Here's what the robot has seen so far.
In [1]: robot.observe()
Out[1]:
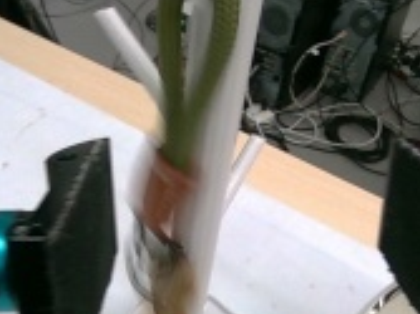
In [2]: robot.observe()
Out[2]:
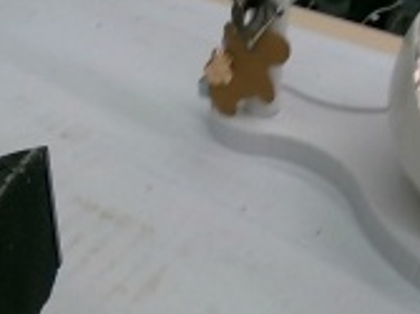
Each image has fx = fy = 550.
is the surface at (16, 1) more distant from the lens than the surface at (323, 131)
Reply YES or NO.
YES
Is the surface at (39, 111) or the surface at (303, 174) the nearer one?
surface at (303, 174)
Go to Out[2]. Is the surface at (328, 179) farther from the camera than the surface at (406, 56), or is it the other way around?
surface at (328, 179)
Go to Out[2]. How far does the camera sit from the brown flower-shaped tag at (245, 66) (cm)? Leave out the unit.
29
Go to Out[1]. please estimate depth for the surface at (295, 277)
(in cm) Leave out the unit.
32
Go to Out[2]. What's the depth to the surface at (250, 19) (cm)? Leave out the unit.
27
